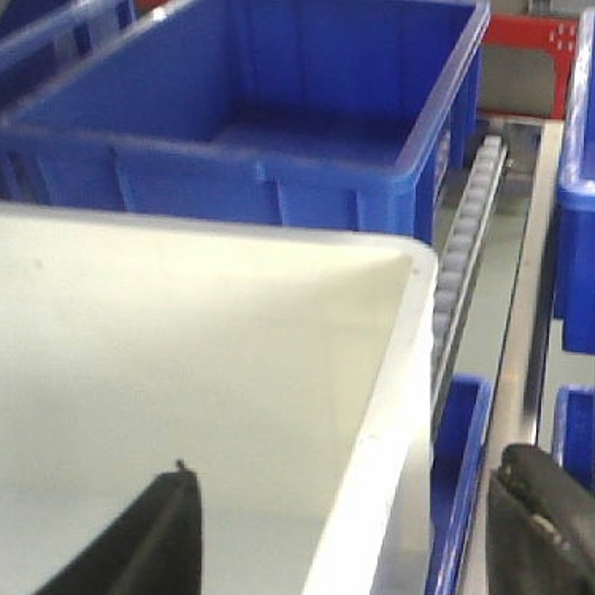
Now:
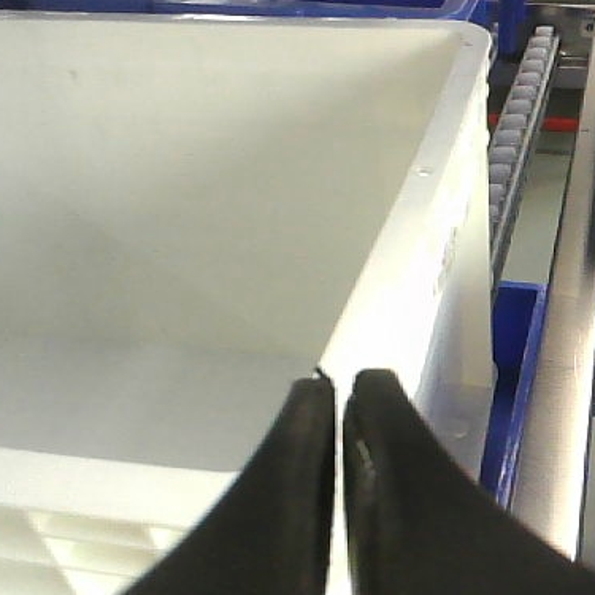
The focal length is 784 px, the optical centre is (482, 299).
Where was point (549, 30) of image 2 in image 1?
[497, 142]
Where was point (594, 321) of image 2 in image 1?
hidden
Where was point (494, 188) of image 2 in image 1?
[439, 318]
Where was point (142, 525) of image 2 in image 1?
out of view
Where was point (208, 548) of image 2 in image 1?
on the gripper
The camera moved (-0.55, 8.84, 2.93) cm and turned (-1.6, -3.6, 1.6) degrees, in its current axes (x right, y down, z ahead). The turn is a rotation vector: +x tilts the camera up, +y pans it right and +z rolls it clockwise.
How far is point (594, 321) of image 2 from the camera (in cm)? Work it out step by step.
Match in image 1: hidden, so can't triangulate
Depth ~ 50.3 cm
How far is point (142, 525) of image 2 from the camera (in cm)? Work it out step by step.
Match in image 1: out of view, so can't triangulate
Depth ~ 18.1 cm
